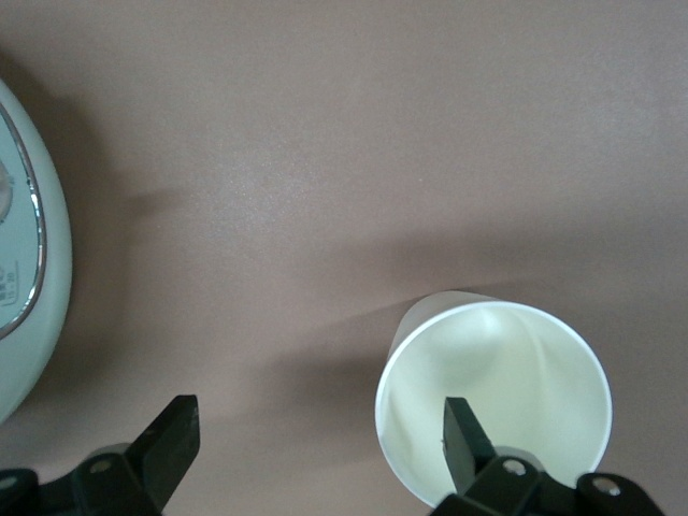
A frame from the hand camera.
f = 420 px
> How far left/right must the TCP travel to sit in line with the grey-green pot @ (22,270) (centimetres)?
left by 12.2 cm
> Which direction along the image's vertical axis must the gripper shift to point at the grey-green pot @ (22,270)?
up
> Estimate how much forward motion is left before the fingertips draw even with the grey-green pot @ (22,270). In centimetres, please.
0.8 cm
